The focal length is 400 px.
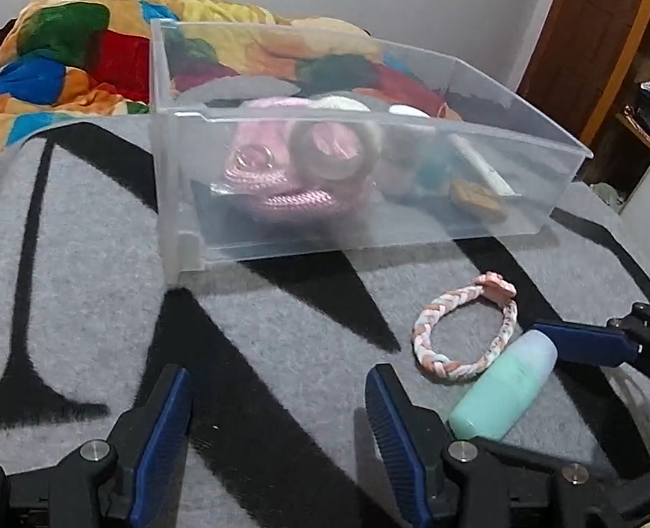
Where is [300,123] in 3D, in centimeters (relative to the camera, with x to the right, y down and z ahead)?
(-0.7, -4.8, 13.0)

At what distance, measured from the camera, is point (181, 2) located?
64.1cm

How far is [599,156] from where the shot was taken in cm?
126.8

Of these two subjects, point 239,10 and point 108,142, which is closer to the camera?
point 108,142

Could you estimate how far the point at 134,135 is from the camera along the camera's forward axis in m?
0.23

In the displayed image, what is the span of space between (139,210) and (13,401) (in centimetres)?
11.2

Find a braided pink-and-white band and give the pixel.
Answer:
[465,330]

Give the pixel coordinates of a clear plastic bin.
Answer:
[506,204]

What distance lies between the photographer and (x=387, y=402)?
99 mm

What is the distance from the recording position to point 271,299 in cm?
16.3

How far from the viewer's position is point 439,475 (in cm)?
7.3

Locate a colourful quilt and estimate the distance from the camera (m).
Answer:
[51,47], 0.448 m

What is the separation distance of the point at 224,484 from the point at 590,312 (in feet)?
0.75

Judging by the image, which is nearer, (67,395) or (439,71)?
(67,395)

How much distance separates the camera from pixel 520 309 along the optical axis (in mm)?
196

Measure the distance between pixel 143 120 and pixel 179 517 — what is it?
25.4 cm

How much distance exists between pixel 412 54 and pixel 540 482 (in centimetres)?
31.1

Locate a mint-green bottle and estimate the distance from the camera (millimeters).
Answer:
[504,384], 141 millimeters

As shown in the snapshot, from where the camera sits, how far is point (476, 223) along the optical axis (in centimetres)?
22.1

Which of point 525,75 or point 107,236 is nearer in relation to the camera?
point 107,236

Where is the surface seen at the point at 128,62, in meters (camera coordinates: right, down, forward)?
(-0.314, -0.339, 0.540)
